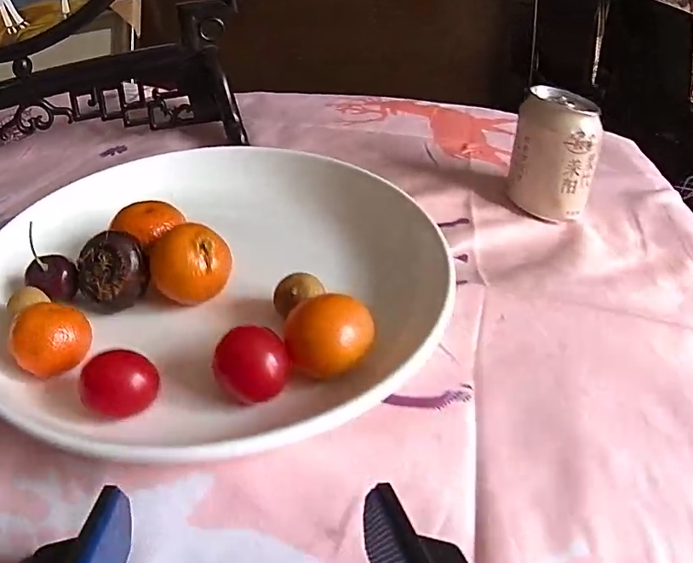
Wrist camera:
<question>Figure out whether the white plate near (343, 191) or the surface at (168, 132) is nearer the camera.</question>
<answer>The white plate near (343, 191).</answer>
<question>Figure out whether the dark round fruit near (111, 270) or the surface at (591, 287) is nearer the camera.</question>
<answer>The dark round fruit near (111, 270).</answer>
<question>Figure out whether the drink can near (553, 152) or the small brown longan near (299, 294) is nearer the camera.</question>
<answer>The small brown longan.</answer>
<question>Figure out whether the surface at (214, 284) or the surface at (260, 222) is nearer the camera.</question>
<answer>The surface at (214, 284).</answer>
<question>Figure out whether the pink tablecloth near (640, 404) or the surface at (562, 216) is nearer the camera.</question>
<answer>The pink tablecloth near (640, 404).</answer>
